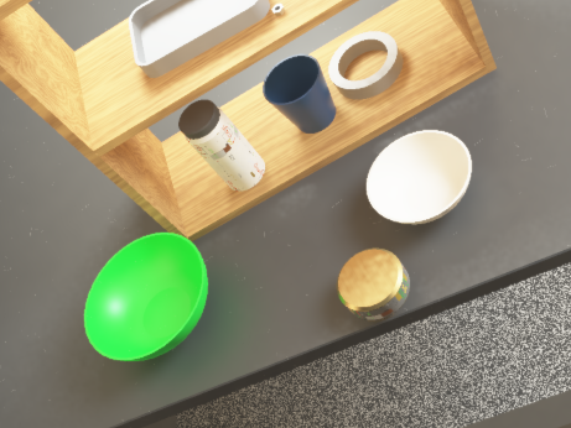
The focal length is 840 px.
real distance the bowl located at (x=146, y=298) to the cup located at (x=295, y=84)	0.369 metres.
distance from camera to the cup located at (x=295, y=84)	1.199 metres.
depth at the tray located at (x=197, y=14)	1.083 metres.
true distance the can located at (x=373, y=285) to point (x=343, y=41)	0.442 metres.
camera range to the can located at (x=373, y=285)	0.988 metres.
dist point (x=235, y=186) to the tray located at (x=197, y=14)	0.241 metres.
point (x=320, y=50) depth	1.278 metres.
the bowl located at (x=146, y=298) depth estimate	1.181 metres.
